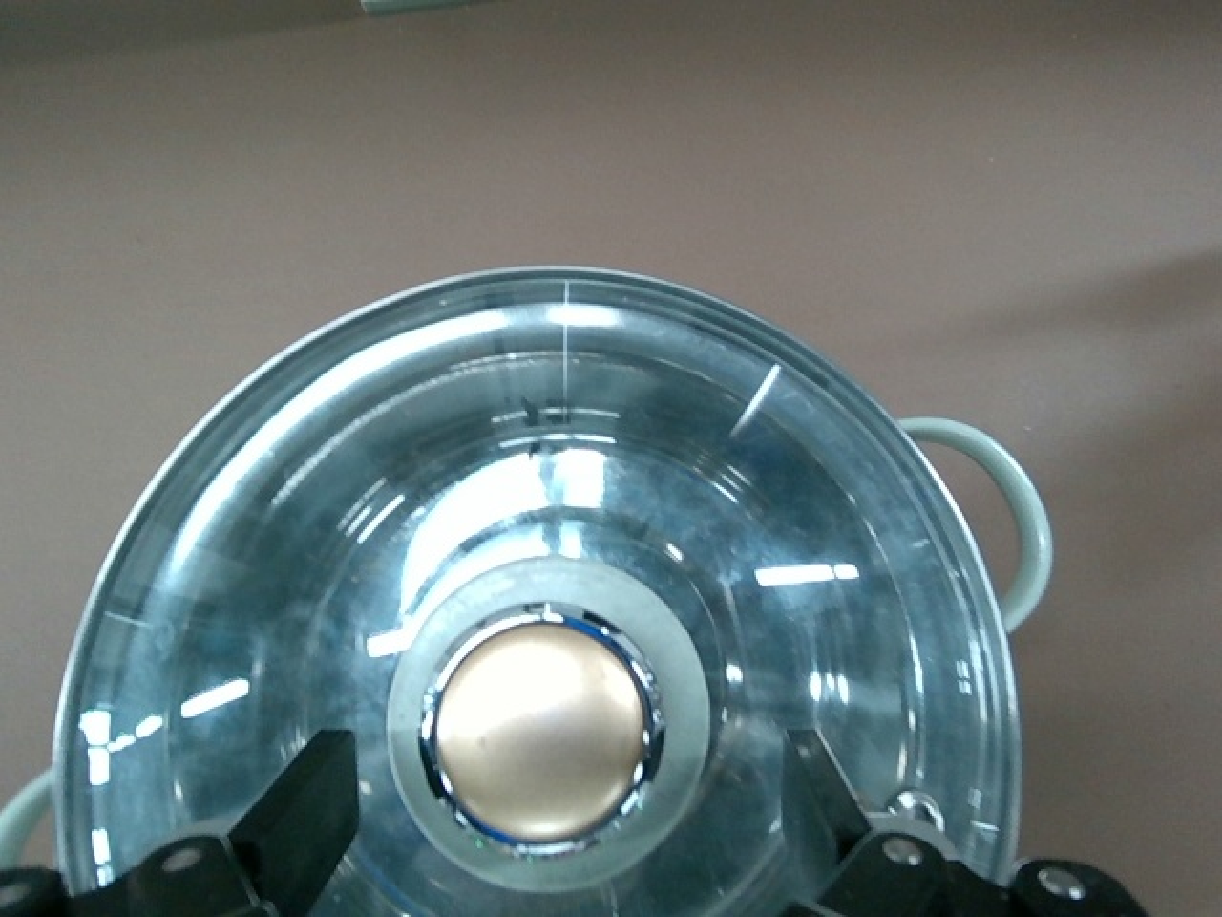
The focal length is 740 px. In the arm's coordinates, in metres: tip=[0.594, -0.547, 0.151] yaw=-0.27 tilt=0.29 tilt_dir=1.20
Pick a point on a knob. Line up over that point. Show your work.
Knob: pixel (543, 721)
Where the gripper would land: (570, 746)
Error right in the image ~ -0.004 m
Error up in the image ~ 0.008 m
Image right, in the arm's axes = (cos(yaw), sin(yaw)) = (cos(-0.27), sin(-0.27)) = (0.964, -0.267)
Image up, in the arm's axes = (-sin(yaw), cos(yaw)) = (0.267, 0.964)
Move = error right * image right + error up * image up = -0.004 * (0.964, -0.267) + 0.008 * (0.267, 0.964) = (-0.002, 0.009) m
Target = tip + move = (0.594, -0.547) + (-0.002, 0.009) = (0.592, -0.538) m
Length of the move = sqrt((-0.002)**2 + 0.009**2) = 0.009 m
Lined up already (within 0.02 m)? 0.009 < 0.02, so yes
